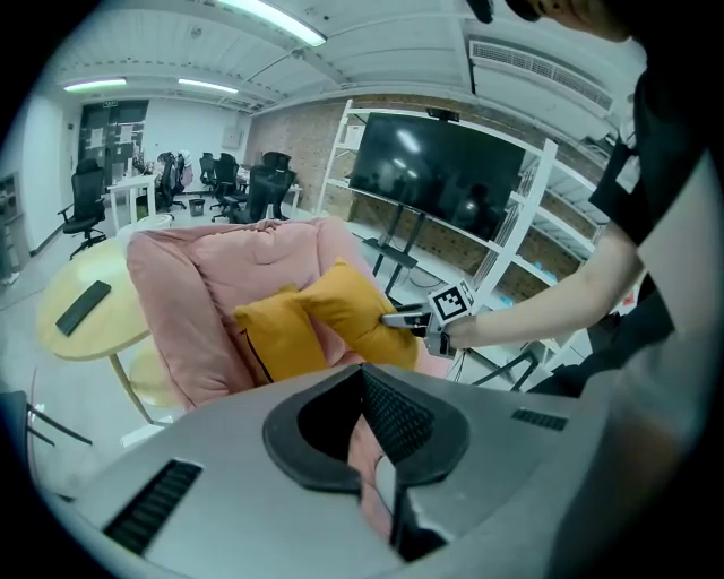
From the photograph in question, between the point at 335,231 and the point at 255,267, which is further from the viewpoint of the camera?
the point at 335,231

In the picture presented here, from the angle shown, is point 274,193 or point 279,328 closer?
point 279,328

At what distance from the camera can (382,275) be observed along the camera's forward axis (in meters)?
1.88

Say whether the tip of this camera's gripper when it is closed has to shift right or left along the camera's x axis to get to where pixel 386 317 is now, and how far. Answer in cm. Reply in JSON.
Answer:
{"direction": "right", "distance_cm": 5.1}

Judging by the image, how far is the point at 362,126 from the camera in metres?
1.37

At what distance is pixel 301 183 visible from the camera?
2830 millimetres

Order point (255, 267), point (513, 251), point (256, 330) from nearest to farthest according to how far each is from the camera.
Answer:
point (256, 330), point (255, 267), point (513, 251)

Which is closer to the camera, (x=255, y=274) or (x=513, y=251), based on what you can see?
(x=255, y=274)

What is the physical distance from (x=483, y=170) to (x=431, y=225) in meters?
1.04

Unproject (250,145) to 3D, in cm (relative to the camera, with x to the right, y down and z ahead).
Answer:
(-296.4, -376.7, 339.3)

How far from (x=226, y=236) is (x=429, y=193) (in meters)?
1.25

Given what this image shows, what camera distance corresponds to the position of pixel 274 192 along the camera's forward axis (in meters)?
1.48

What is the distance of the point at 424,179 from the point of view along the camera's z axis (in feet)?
3.55

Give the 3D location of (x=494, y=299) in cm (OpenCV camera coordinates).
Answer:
(127.3, 15.0, 135.1)

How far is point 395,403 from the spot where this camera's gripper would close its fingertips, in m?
0.04

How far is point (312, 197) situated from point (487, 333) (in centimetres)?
315.5

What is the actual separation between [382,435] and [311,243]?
52.7 cm

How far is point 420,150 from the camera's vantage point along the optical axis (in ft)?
3.38

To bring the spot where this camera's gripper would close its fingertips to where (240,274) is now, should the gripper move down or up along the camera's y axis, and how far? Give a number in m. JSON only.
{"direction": "up", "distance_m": 0.073}

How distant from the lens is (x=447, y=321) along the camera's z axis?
299mm

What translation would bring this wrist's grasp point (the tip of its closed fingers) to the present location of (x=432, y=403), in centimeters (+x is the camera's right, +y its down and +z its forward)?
(2.3, -0.3, -5.0)

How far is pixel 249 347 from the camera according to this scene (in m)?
0.31

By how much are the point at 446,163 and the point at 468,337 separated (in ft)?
4.00

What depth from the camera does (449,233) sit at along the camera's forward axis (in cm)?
180.7

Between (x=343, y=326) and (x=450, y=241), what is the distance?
1.92 meters

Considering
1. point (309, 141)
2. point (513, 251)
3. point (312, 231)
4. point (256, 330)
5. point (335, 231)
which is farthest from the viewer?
point (309, 141)

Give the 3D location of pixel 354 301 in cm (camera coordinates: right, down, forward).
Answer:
(-1.0, 3.9, 36.2)
